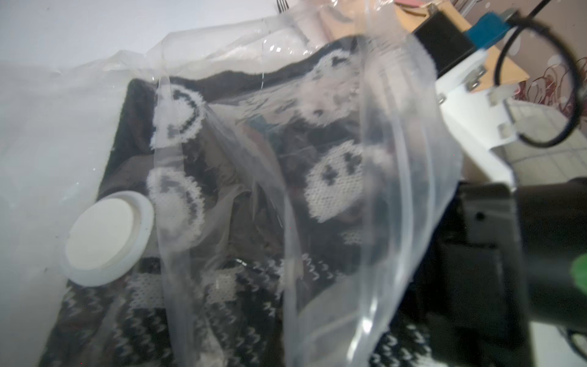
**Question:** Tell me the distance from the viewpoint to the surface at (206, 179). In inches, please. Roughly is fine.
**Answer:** 6 inches.

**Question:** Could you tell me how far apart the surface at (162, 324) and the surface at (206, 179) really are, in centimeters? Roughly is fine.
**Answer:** 9 centimeters.

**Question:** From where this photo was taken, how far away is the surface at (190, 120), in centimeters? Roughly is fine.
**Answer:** 18 centimeters.

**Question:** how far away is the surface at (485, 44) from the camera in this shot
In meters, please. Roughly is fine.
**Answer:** 0.10 meters.

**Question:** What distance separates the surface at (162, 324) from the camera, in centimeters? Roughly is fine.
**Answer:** 11 centimeters.

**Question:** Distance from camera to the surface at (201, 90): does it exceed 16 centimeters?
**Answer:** Yes.

